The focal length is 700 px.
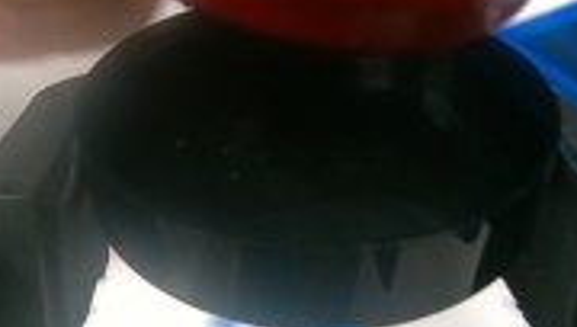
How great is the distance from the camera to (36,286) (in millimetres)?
71

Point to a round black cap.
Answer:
(315,168)

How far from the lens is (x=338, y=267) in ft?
0.234

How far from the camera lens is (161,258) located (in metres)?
0.077

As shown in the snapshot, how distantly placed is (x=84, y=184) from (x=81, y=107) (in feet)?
0.040

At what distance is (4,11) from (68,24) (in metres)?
0.014

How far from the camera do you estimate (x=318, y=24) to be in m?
0.063

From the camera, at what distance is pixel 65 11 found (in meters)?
0.146

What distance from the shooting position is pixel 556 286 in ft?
0.283

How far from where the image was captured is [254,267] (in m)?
0.072

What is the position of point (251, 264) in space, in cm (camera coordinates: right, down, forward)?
(-0.4, 1.0, 7.2)

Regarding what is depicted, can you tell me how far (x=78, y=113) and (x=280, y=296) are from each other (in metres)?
0.036

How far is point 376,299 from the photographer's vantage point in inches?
2.97

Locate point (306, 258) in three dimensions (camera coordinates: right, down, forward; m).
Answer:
(0.002, 0.009, 0.070)
